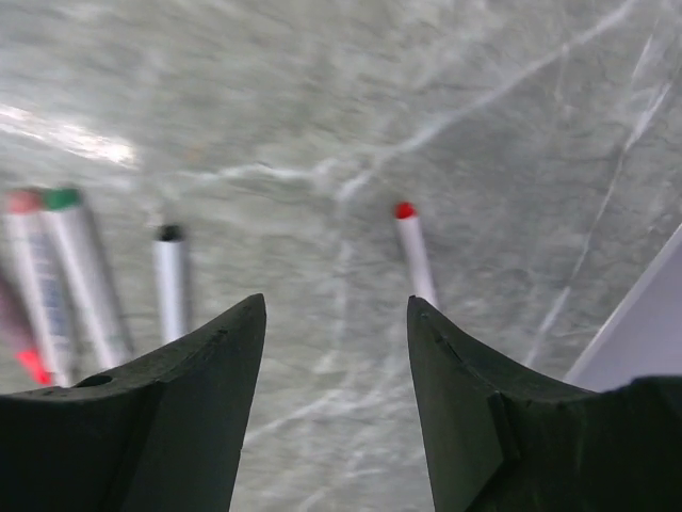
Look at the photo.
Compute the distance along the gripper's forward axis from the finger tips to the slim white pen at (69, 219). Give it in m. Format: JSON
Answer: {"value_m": 0.044}
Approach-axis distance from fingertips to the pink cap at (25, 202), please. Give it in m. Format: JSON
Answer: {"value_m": 0.047}
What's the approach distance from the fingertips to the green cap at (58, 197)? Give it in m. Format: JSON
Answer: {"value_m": 0.050}
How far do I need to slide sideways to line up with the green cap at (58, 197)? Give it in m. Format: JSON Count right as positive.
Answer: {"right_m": -0.120}
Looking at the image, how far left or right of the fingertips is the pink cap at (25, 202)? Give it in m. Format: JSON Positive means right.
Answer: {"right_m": -0.133}
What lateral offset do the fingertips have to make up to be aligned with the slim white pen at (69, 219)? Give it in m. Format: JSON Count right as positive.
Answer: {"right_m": -0.116}
